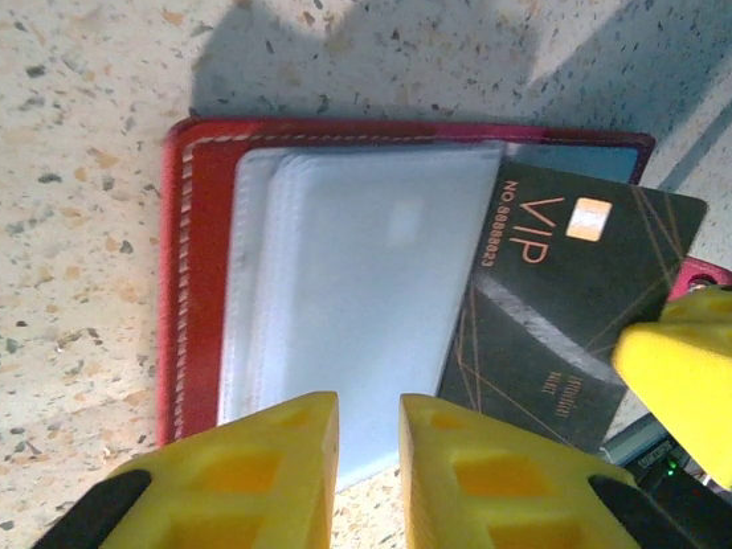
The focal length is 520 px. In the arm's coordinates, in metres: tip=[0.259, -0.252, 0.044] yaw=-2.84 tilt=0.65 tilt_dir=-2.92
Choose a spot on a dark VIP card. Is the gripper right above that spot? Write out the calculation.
Dark VIP card: at (560, 298)
Spot straight below the gripper: (298, 343)
Gap right in the picture ≈ 0.071 m
Gap up in the picture ≈ -0.010 m, after correcting for the viewing angle (in raw pixels, the point is above the landing spot)
Picture right, in the arm's axes = (cos(yaw), sin(yaw)) = (cos(-2.84), sin(-2.84)) = (-0.955, -0.297)
Picture up, in the arm's axes = (-sin(yaw), cos(yaw)) = (0.297, -0.955)
Move = gap right × picture right + gap up × picture up = 0.071 × (-0.955, -0.297) + (-0.010) × (0.297, -0.955) = (-0.071, -0.012) m
Goal = tip + move = (0.259, -0.252) + (-0.071, -0.012) = (0.188, -0.264) m
Distance to move = √((-0.071)² + (-0.012)²) = 0.072 m
Lined up (within 0.02 m)? 0.072 ≥ 0.02, so no
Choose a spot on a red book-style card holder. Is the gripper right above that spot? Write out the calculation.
Red book-style card holder: at (196, 285)
Spot straight below the gripper: (298, 343)
Gap right in the picture ≈ -0.018 m
Gap up in the picture ≈ 0.021 m
Picture right, in the arm's axes = (cos(yaw), sin(yaw)) = (cos(-2.84), sin(-2.84)) = (-0.955, -0.297)
Picture up, in the arm's axes = (-sin(yaw), cos(yaw)) = (0.297, -0.955)
Move = gap right × picture right + gap up × picture up = -0.018 × (-0.955, -0.297) + 0.021 × (0.297, -0.955) = (0.023, -0.015) m
Goal = tip + move = (0.259, -0.252) + (0.023, -0.015) = (0.282, -0.267) m
Distance to move = √(0.023² + (-0.015)²) = 0.027 m
Lined up (within 0.02 m)? 0.027 ≥ 0.02, so no
